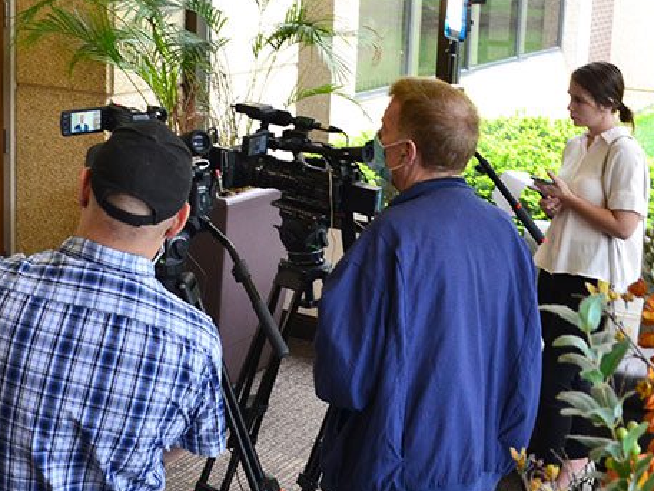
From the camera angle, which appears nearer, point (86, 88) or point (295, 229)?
point (295, 229)

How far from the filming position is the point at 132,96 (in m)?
5.80

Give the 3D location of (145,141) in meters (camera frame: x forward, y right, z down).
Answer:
(1.93, -0.27, -0.15)

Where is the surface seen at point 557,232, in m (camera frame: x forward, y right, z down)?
(4.15, 0.70, -0.04)

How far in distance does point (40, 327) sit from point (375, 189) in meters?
1.21

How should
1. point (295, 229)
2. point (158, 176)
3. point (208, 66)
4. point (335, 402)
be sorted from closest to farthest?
1. point (158, 176)
2. point (335, 402)
3. point (295, 229)
4. point (208, 66)

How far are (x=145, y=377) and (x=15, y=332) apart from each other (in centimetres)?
20

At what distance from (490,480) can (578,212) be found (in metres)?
1.51

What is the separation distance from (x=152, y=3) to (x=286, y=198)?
252 centimetres

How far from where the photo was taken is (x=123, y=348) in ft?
6.22

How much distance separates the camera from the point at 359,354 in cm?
251

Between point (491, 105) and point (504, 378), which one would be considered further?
point (491, 105)

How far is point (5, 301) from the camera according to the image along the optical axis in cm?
190

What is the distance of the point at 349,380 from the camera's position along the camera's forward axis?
252cm

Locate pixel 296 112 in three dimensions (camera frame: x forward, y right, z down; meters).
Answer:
(6.01, -0.14, -0.61)

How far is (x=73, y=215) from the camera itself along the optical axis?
575cm

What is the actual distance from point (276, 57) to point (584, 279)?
2333 mm

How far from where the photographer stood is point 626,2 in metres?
5.33

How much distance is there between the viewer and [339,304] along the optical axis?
98.9 inches

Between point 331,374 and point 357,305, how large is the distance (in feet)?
0.45

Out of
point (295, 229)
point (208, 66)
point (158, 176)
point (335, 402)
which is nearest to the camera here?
point (158, 176)

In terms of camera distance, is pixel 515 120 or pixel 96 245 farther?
pixel 515 120

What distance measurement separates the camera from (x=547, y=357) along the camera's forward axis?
4223 mm
